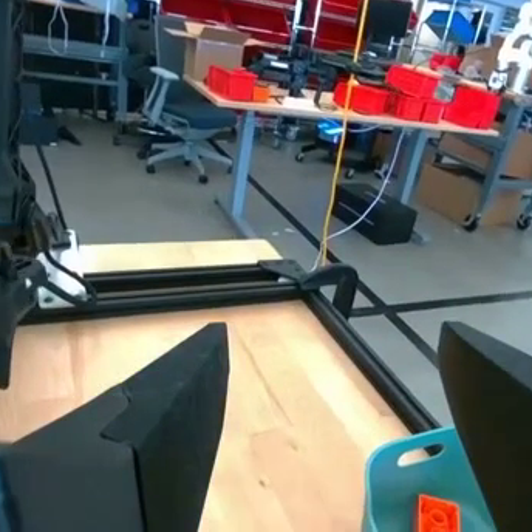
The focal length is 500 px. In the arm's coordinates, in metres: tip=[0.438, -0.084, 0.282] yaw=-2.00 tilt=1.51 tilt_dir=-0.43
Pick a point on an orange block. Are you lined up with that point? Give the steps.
Orange block: pixel (432, 506)
Going straight down, the gripper lands: below the picture
Error right in the picture ≈ 0.142 m
Error up in the picture ≈ 0.178 m
Picture right, in the arm's axes = (cos(yaw), sin(yaw)) = (cos(-2.00), sin(-2.00)) = (-0.416, -0.909)
Picture up, in the arm's axes = (-sin(yaw), cos(yaw)) = (0.909, -0.416)
Move = error right * picture right + error up * picture up = 0.142 * (-0.416, -0.909) + 0.178 * (0.909, -0.416) = (0.103, -0.203) m
New position = tip + move = (0.438, -0.084) + (0.103, -0.203) = (0.541, -0.287) m
Distance to move = sqrt(0.103^2 + (-0.203)^2) = 0.228 m
Lined up (within 0.02 m)? 0.228 >= 0.02, so no
